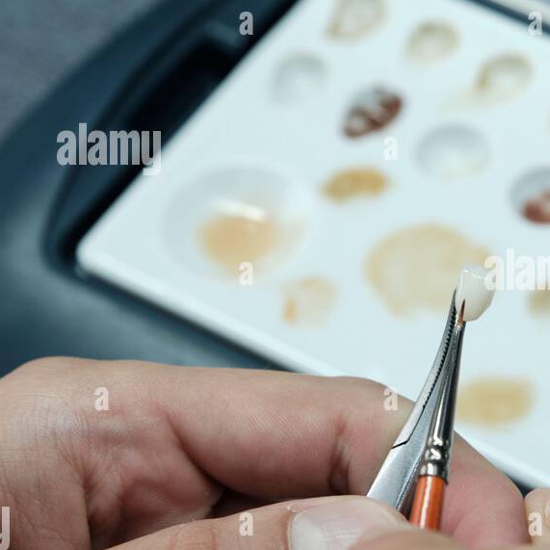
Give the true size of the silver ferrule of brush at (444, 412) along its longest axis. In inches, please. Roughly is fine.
1
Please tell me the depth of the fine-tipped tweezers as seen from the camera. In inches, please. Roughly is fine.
12
